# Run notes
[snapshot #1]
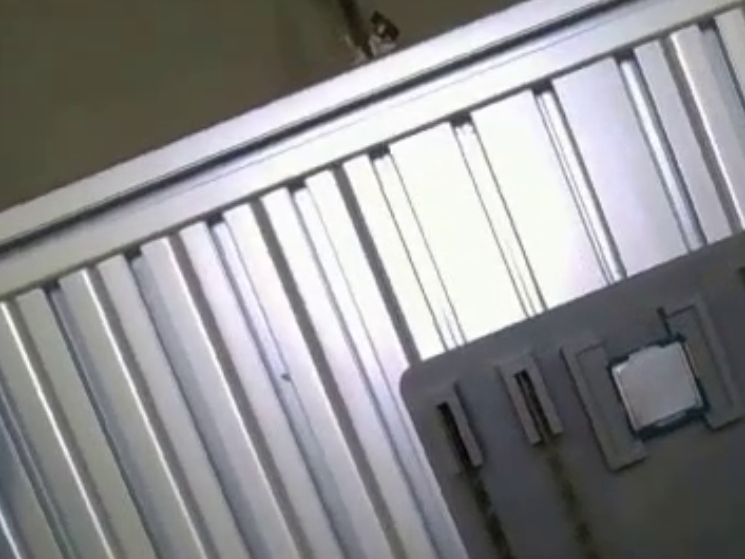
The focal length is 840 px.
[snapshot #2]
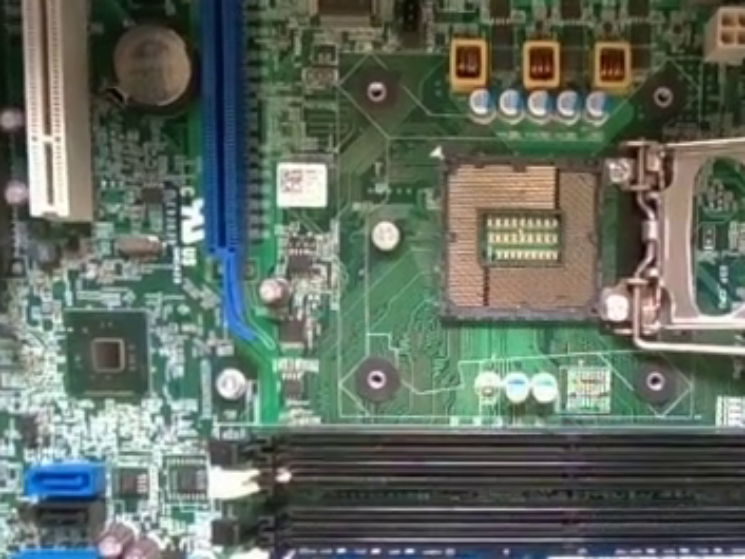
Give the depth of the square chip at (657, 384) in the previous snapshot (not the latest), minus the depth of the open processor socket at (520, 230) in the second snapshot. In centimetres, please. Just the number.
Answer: 14.0
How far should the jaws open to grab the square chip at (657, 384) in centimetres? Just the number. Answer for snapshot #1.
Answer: 3.3
